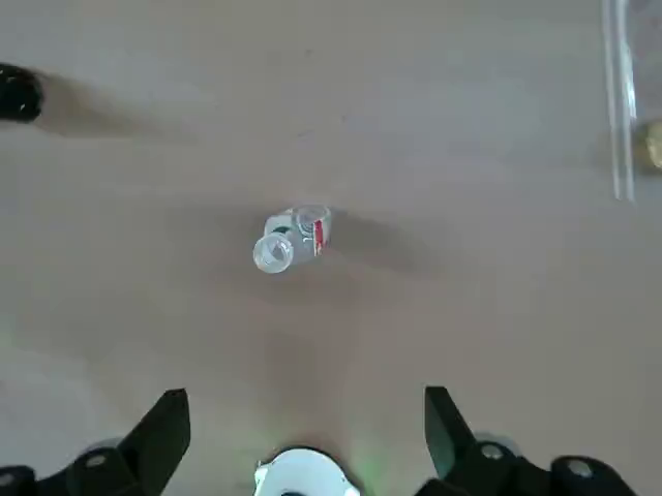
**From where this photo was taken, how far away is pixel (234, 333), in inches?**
Roughly 26.4 in from the viewpoint.

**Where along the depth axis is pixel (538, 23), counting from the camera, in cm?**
I'd estimate 49.4 cm.

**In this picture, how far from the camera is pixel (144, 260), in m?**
It's 0.671 m away.

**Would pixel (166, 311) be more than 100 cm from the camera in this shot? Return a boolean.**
false

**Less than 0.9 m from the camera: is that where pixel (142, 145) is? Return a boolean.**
true

